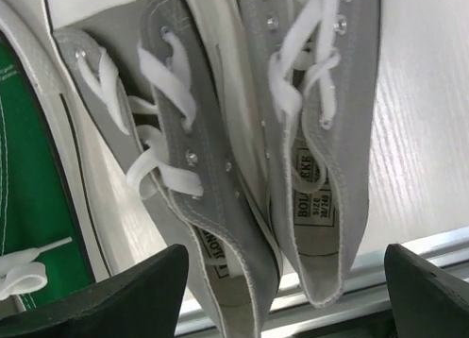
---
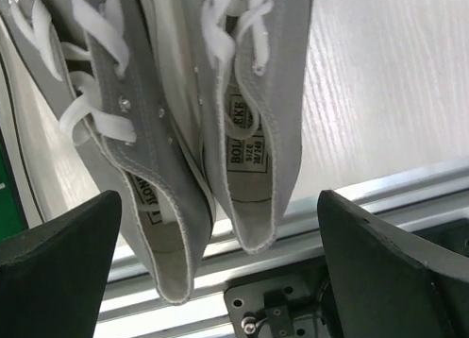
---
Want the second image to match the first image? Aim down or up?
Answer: Up.
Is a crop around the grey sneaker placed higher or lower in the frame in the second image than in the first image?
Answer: Higher.
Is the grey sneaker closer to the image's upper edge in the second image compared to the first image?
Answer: Yes.
